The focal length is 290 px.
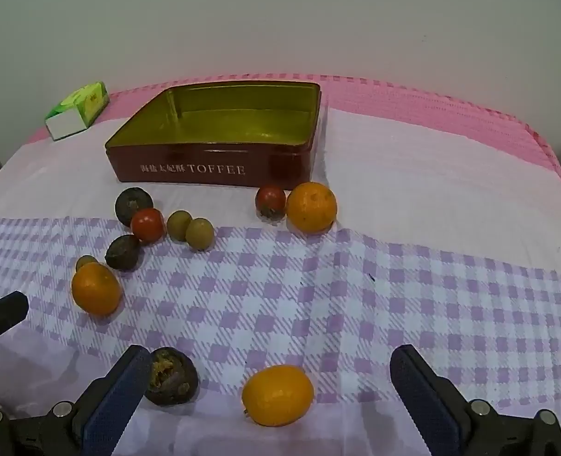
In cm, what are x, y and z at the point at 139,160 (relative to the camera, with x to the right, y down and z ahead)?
(-15.0, -7.7, 27.6)

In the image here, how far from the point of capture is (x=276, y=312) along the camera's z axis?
0.194 meters

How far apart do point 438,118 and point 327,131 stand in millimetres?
215

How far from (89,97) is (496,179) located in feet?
2.301

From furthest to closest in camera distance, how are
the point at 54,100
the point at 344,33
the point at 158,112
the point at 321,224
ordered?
the point at 54,100 → the point at 344,33 → the point at 158,112 → the point at 321,224

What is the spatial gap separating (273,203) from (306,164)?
51mm

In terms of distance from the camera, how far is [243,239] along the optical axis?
0.237 m

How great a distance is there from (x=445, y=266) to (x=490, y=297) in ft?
0.173

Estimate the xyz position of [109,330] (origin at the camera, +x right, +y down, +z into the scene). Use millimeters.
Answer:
(-134, 76, 184)

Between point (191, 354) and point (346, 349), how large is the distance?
0.338ft

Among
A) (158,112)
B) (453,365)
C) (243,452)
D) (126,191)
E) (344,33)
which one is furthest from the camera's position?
(344,33)

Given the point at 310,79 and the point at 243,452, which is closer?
the point at 243,452

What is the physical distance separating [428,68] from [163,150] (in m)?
0.494

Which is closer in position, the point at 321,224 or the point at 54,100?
the point at 321,224

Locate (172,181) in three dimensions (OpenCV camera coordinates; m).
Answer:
(-0.115, -0.052, 0.291)

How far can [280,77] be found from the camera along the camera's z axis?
49.2 cm

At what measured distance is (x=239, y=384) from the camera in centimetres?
16.1

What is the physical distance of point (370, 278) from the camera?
20.5 centimetres

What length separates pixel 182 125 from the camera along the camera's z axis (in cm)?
38.9

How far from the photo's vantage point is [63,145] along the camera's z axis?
41.1cm

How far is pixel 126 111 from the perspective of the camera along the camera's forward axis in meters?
0.459

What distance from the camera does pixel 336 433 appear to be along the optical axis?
0.443 ft
